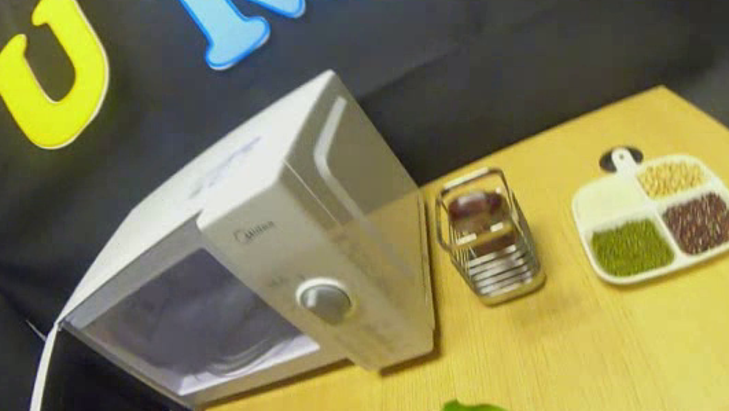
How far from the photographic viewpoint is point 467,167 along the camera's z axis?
65.1cm

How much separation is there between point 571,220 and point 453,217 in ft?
0.473

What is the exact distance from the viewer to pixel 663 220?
33.9 centimetres

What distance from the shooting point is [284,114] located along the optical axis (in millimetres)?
457

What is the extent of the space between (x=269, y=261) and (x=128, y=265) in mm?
165

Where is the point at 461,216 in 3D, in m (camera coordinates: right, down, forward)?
(0.086, 0.011, 0.384)

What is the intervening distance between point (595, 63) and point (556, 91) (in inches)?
3.06

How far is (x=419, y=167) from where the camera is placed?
67.3 centimetres

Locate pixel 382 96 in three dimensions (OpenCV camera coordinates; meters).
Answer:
(0.021, -0.181, 0.629)

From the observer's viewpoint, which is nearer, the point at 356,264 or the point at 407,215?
the point at 356,264

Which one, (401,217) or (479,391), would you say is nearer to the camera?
(479,391)

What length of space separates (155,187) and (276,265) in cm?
50.1

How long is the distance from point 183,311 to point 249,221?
0.401m

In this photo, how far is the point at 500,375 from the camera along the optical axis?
33.4 centimetres

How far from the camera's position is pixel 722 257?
28.1 centimetres

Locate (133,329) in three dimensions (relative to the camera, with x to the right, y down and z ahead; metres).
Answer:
(-0.329, 0.176, 0.529)

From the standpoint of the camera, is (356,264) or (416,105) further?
(416,105)

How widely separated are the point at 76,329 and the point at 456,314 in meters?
0.468

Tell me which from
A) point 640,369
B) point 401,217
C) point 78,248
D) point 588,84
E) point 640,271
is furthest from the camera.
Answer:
point 78,248

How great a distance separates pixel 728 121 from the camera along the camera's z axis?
50.6 centimetres

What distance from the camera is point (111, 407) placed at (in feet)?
1.480

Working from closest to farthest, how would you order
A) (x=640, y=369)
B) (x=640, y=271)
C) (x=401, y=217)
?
(x=640, y=369), (x=640, y=271), (x=401, y=217)

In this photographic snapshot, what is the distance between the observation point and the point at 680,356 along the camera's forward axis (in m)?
0.245
